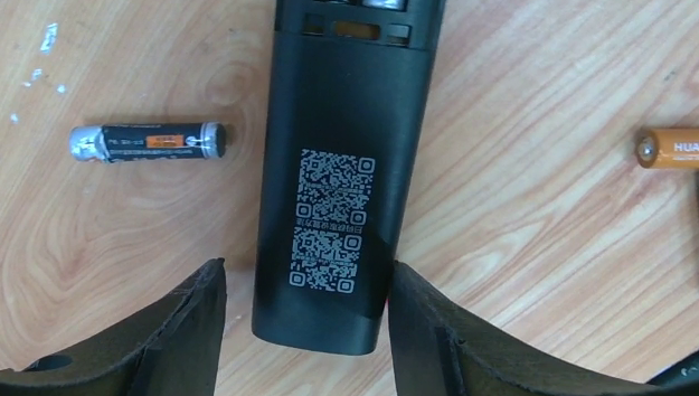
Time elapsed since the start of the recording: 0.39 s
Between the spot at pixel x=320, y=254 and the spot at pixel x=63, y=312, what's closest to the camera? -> The spot at pixel x=320, y=254 is closer to the camera.
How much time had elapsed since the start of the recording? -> The elapsed time was 0.39 seconds.
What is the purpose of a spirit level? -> A spirit level is used to check whether a surface is perfectly horizontal or vertical.
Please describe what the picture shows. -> A black device resembling a remote control, with two QR codes on its surface, lies between two dark gripper fingers, with a small cylindrical battery to its left and an orange one at the right edge.
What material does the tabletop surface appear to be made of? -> Wood or wood-effect laminate
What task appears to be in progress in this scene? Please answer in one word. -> Battery-changing
